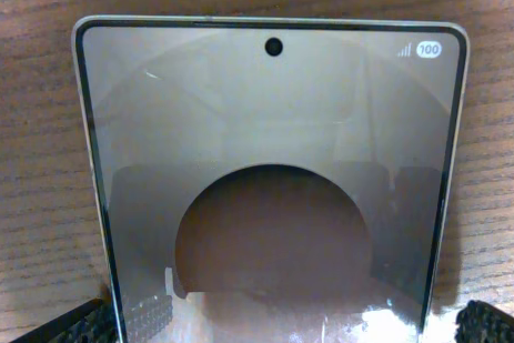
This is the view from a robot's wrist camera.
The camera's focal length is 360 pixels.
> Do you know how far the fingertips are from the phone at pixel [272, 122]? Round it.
I estimate 5 centimeters.
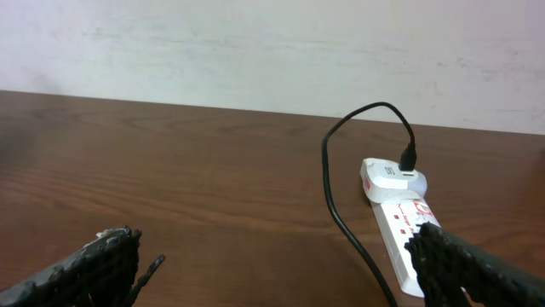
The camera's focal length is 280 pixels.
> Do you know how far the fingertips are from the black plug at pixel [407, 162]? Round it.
I estimate 29 centimeters.
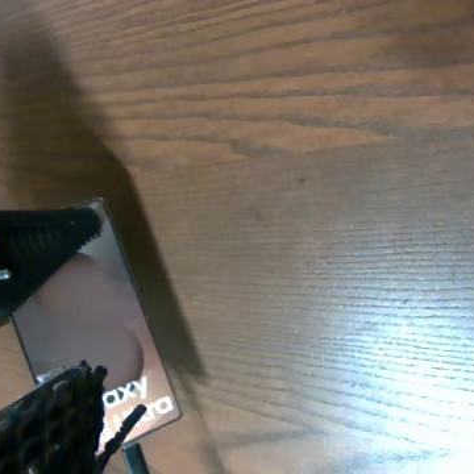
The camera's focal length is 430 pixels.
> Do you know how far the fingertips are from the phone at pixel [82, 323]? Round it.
I estimate 25 centimeters.
